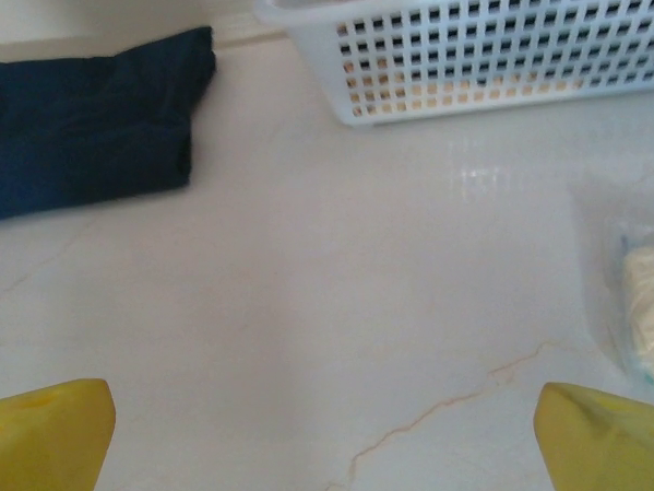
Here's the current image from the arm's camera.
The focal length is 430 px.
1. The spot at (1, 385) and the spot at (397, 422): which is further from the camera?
the spot at (1, 385)
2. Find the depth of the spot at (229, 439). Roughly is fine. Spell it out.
twenty centimetres
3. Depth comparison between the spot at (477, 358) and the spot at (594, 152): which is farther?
the spot at (594, 152)
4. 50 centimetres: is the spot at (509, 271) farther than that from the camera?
no
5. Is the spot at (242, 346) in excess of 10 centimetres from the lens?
yes
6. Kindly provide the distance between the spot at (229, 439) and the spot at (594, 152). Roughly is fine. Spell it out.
twenty-seven centimetres
